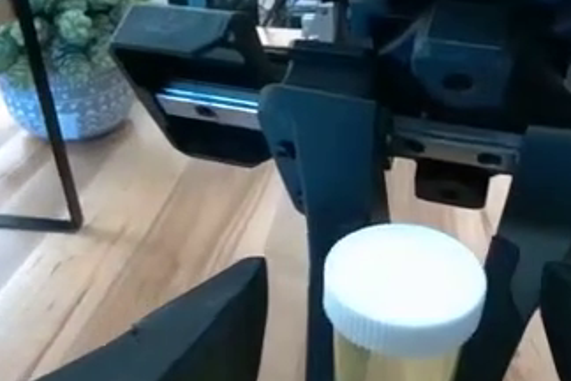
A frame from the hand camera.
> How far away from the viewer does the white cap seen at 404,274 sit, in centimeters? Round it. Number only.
10
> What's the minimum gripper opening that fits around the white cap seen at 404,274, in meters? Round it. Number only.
0.03
